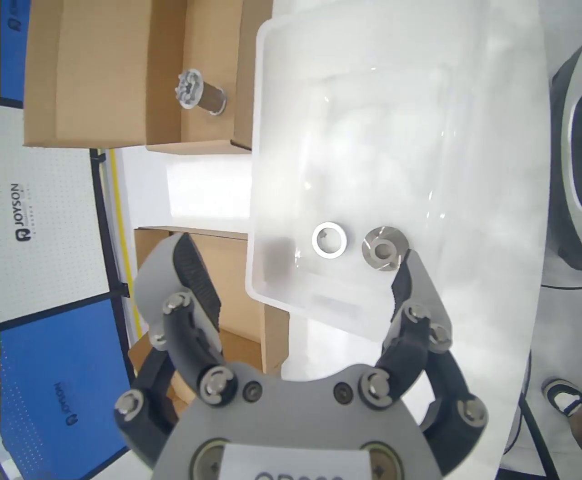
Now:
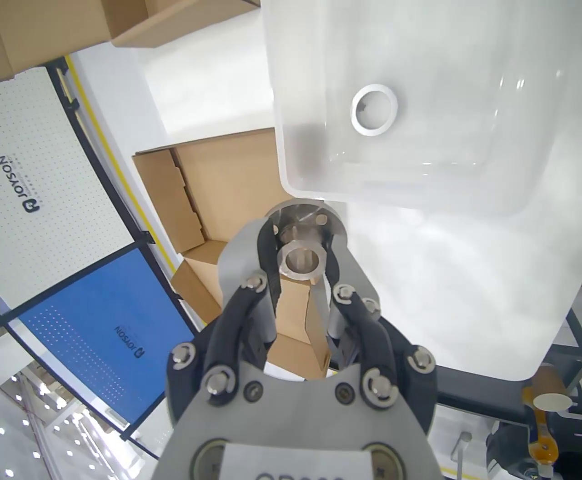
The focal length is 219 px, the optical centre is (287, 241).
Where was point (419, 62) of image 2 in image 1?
[363, 214]
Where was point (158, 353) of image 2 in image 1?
[92, 426]
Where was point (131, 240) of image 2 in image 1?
[106, 289]
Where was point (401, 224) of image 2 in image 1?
[349, 334]
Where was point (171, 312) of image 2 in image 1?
[120, 378]
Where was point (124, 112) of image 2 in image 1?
[144, 176]
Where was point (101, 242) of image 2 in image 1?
[76, 285]
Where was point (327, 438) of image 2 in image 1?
on the gripper
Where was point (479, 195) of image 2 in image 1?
hidden
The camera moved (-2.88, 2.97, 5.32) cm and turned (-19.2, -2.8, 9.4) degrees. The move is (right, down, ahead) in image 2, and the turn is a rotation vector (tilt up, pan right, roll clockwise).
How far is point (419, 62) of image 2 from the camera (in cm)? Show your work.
Match in image 1: (363, 214)
Lens distortion: too large to triangulate
Depth ≈ 19.2 cm
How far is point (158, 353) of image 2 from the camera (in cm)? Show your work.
Match in image 1: (92, 426)
Lens distortion: too large to triangulate
Depth ≈ 170.8 cm
